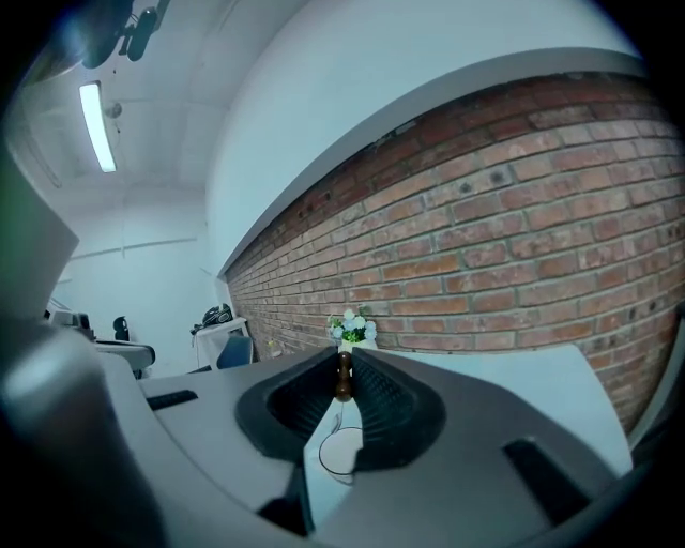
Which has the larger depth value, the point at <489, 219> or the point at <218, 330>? point at <218, 330>
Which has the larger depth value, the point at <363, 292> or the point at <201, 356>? point at <201, 356>
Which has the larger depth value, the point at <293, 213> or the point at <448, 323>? point at <293, 213>
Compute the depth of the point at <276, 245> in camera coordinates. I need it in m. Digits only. 0.930
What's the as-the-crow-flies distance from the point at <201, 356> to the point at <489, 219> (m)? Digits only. 3.192
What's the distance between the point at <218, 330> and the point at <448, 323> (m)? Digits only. 2.103
